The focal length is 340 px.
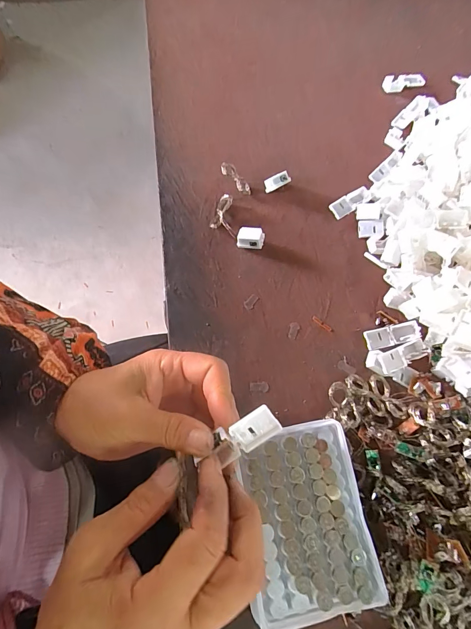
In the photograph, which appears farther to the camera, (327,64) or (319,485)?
(327,64)

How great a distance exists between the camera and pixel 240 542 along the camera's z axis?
178 millimetres

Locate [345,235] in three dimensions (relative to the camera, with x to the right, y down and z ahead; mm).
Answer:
(127, -90, 393)

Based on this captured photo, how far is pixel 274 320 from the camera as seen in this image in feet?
1.157

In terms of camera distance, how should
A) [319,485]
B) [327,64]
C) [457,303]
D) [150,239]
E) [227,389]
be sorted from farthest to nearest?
[150,239], [327,64], [457,303], [319,485], [227,389]

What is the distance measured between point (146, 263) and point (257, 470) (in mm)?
992

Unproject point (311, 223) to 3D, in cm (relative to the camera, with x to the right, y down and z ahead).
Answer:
(8.8, -10.5, 39.6)

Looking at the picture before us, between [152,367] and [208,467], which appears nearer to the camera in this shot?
[208,467]

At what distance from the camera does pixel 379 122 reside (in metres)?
0.468

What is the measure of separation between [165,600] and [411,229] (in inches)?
14.25

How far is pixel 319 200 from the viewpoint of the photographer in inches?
16.04

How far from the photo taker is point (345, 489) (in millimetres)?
273

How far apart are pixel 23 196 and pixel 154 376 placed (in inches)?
57.19

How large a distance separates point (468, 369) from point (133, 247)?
108.1 centimetres

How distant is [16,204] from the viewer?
1336mm

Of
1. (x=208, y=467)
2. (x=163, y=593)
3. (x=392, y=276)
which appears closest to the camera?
(x=163, y=593)

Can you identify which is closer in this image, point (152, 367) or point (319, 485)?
point (152, 367)

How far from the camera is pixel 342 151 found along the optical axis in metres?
0.452

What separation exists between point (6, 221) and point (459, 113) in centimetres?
143.3

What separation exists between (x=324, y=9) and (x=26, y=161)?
4.250ft

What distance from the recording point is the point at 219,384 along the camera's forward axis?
217mm

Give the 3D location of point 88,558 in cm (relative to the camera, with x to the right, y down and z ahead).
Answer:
(-7.4, 12.4, 17.3)

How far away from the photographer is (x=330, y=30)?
1.648 feet
